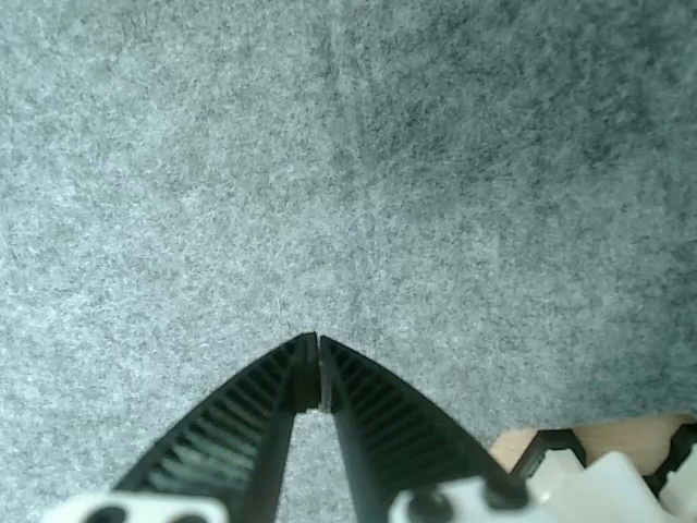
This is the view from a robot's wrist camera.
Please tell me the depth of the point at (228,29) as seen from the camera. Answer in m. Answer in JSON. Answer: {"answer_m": 0.166}
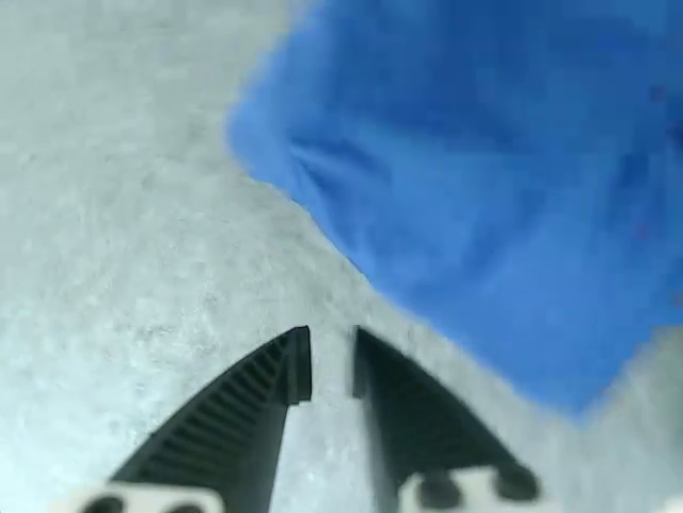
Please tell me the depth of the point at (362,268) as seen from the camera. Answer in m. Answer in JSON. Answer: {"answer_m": 0.242}
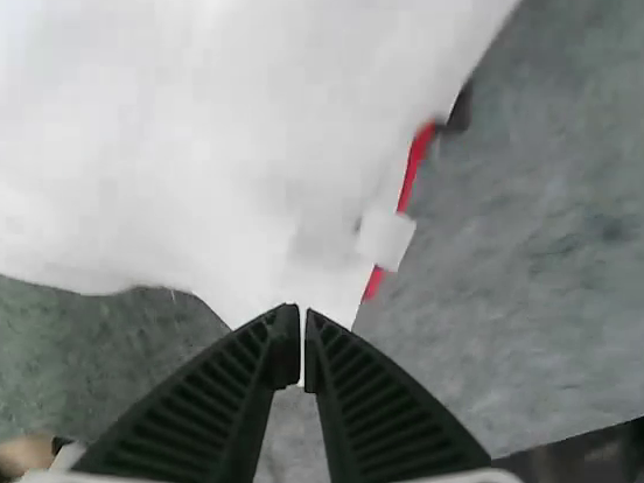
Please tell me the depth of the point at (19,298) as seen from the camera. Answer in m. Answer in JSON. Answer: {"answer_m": 0.223}
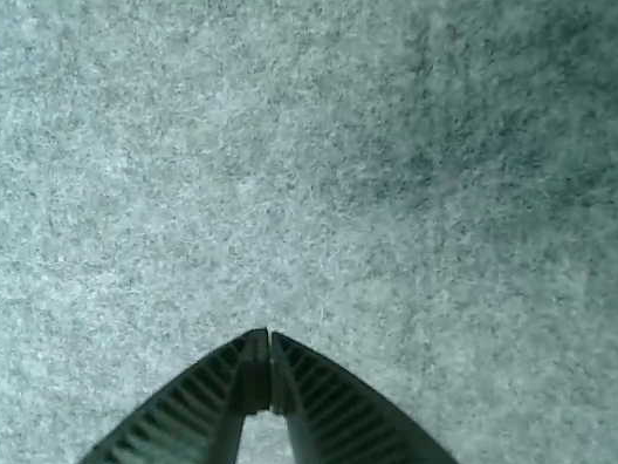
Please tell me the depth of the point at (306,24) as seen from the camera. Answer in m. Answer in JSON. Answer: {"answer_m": 0.172}
